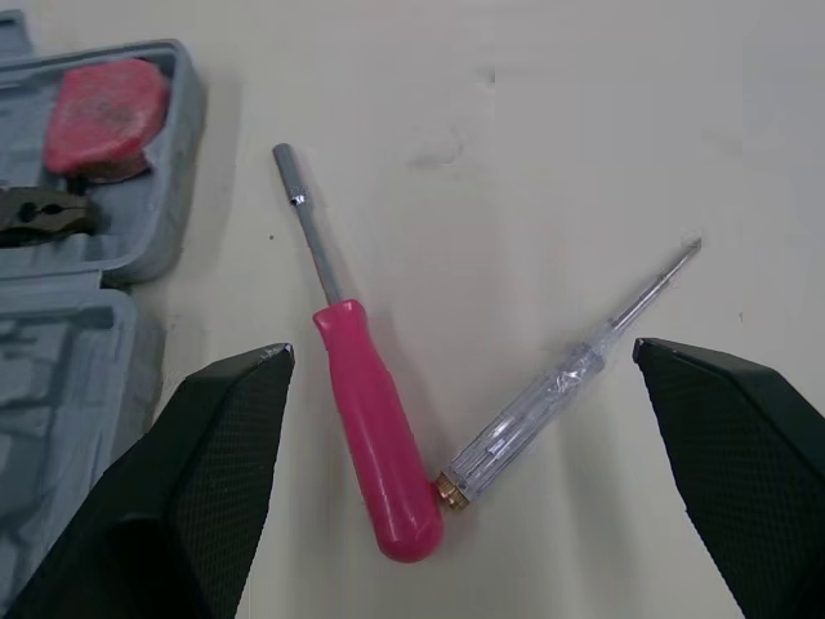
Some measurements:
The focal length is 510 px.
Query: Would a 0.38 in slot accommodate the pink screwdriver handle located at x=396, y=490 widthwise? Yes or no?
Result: no
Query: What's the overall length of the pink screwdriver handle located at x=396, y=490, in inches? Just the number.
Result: 3.5
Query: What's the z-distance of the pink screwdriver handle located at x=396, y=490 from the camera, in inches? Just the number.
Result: 6.2
